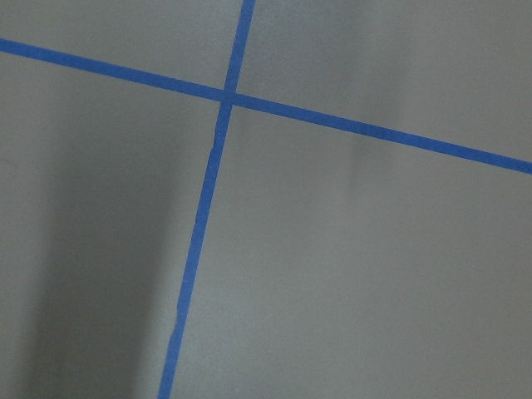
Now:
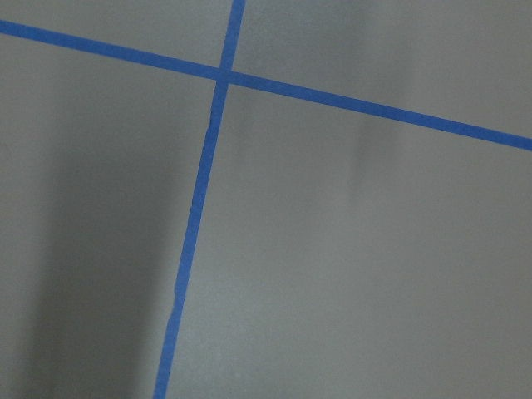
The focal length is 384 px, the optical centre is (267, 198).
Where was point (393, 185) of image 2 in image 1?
[390, 204]
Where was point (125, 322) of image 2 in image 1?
[128, 338]
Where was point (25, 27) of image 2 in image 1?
[33, 48]
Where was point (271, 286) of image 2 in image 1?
[272, 302]
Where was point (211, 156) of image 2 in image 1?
[215, 175]
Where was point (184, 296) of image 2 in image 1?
[186, 312]
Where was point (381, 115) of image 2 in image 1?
[379, 136]
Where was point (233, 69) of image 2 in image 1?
[237, 91]
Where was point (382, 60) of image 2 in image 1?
[381, 84]
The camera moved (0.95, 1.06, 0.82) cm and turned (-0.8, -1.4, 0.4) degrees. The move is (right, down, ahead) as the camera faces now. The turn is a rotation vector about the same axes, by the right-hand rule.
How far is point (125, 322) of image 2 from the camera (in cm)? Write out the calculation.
In image 1: (128, 338)
Lens distortion: small
Corrected for the turn = (128, 338) rotated by (0.8, 1.4, -0.4) degrees = (140, 332)
Parallax in x = 140 - 125 = 15 px
Pixels from centre = 140 - 267 = -127 px
Depth = (focal length * move right - pixels from centre * move ahead) / parallax = (384 * 0.95 - (-127) * 0.82) / 15 = (364.8 - (-104.14)) / 15 = 468.94 / 15 = 31.3 cm
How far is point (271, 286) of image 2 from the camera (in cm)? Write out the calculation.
In image 1: (272, 302)
Lens distortion: small
Corrected for the turn = (272, 302) rotated by (0.8, 1.4, -0.4) degrees = (282, 296)
Parallax in x = 282 - 271 = 11 px
Pixels from centre = 282 - 267 = 15 px
Depth = (focal length * move right - pixels from centre * move ahead) / parallax = (384 * 0.95 - 15 * 0.82) / 11 = (364.8 - 12.3) / 11 = 352.5 / 11 = 32.0 cm
